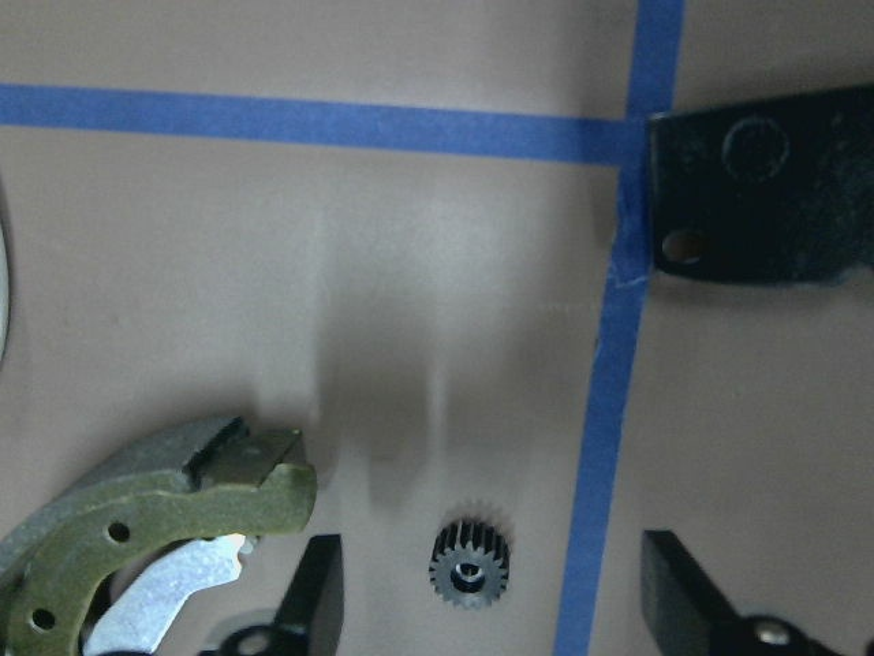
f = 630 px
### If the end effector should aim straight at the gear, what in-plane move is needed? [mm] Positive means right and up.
(-5, -9)

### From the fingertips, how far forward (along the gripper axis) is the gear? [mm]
13

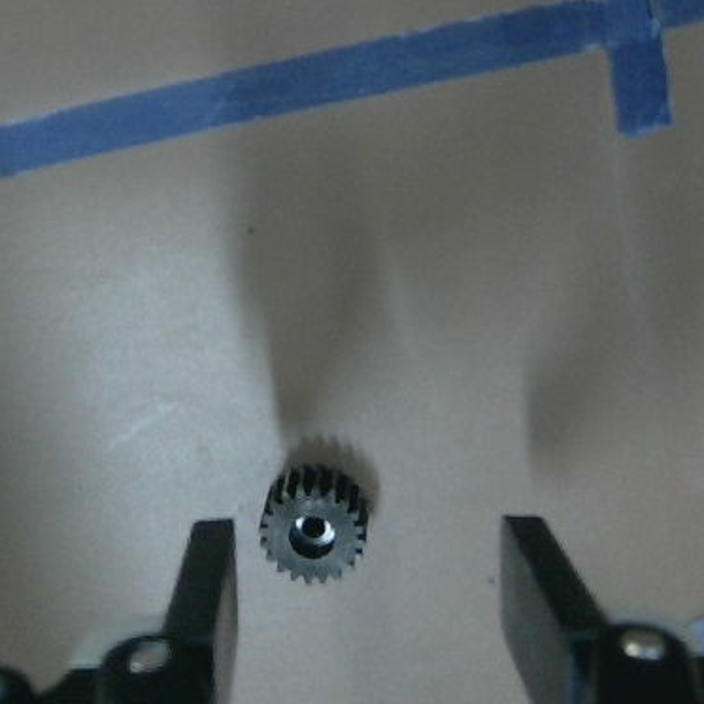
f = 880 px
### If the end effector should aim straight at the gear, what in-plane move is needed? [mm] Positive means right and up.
(-9, +2)

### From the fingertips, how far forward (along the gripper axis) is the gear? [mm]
18

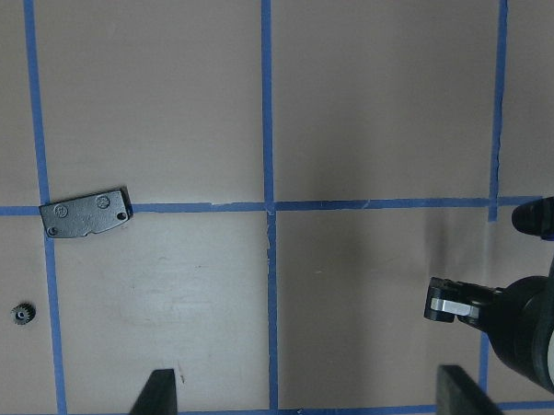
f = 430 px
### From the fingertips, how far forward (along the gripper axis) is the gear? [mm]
291

